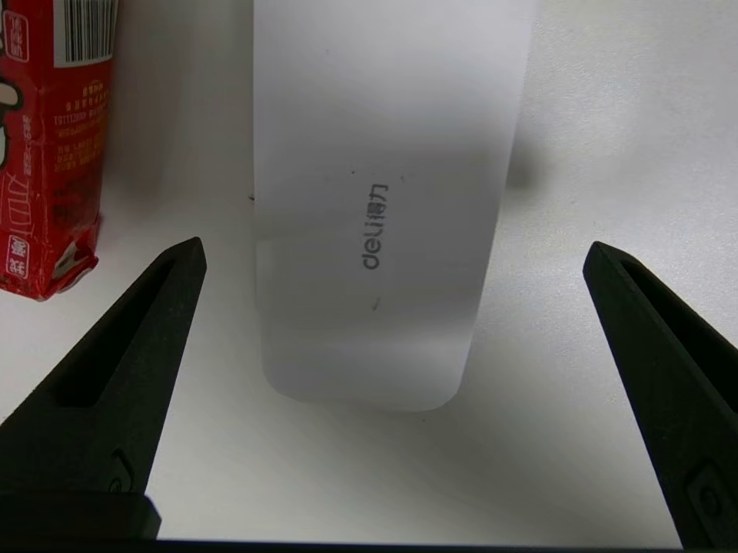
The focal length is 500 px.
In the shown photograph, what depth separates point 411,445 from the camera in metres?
0.21

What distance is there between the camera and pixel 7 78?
0.11 meters

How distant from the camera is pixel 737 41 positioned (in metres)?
0.14

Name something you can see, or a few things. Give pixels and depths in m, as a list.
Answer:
- case [385,191]: 0.119 m

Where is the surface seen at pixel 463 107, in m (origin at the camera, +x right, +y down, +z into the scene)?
(0.020, -0.037, 0.110)

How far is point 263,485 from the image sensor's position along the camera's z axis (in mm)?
221

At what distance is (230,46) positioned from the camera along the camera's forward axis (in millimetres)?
145

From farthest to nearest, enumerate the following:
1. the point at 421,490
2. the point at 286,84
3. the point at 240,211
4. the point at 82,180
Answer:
the point at 421,490 → the point at 240,211 → the point at 82,180 → the point at 286,84

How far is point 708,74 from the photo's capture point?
5.72 inches

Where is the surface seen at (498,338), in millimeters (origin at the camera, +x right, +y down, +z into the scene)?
(47, 23, 185)

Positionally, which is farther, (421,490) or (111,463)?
(421,490)

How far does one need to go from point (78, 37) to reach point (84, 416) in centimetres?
9.3

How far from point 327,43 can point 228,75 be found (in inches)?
2.20

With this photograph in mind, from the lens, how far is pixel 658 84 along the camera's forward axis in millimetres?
147

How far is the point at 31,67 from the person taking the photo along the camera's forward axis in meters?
0.11

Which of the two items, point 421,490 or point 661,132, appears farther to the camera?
point 421,490

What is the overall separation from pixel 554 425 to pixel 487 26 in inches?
6.14
